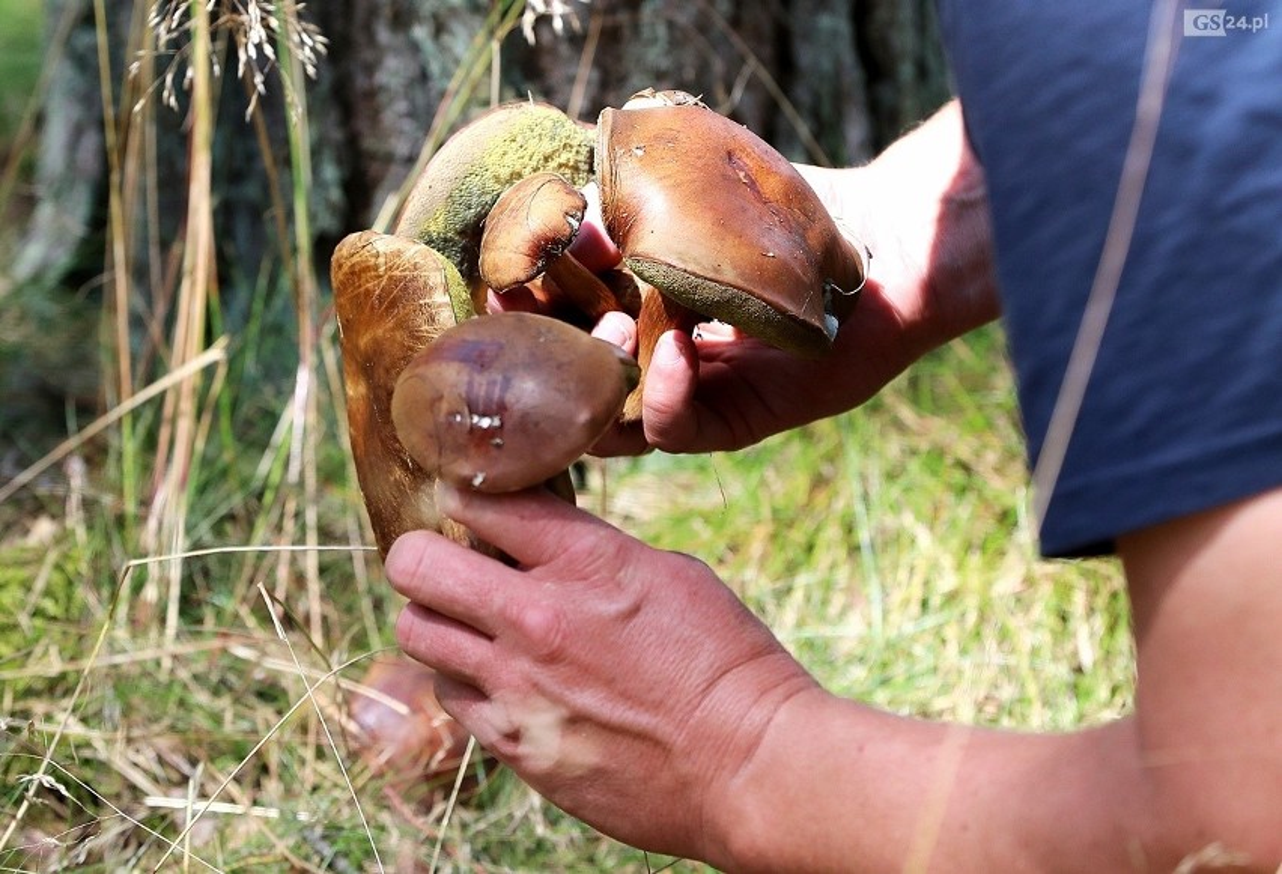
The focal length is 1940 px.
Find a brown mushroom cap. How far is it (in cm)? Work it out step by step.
Pixel: (376, 357)
Opposite edges: (382, 233), (385, 552)
Size in the image = √((385 - 382)² + (552 - 233)²) = 319 px
Actual size ≈ 7.7 cm
Depth = focal length × actual size / size in the image = 1940 × 7.7 / 319 = 46.8 cm
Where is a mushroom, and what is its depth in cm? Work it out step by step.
Pixel: (719, 227)
Opposite edges: (602, 116), (834, 336)
Size in the image = √((834 - 602)² + (336 - 116)²) = 320 px
Actual size ≈ 7.8 cm
Depth = focal length × actual size / size in the image = 1940 × 7.8 / 320 = 47.3 cm
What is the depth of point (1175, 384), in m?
0.37
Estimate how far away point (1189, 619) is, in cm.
36.7
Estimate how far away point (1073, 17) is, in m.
0.38
